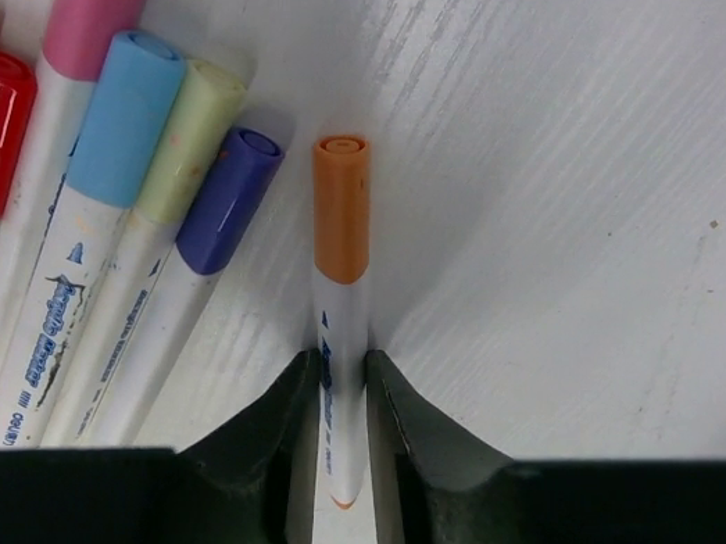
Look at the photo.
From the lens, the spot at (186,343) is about 14cm away.
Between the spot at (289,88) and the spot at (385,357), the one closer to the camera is the spot at (289,88).
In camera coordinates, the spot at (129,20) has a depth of 9cm.
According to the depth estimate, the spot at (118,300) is 12cm from the camera.
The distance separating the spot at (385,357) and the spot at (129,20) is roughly 9cm.
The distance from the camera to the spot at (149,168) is 10cm.
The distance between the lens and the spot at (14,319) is 12cm.
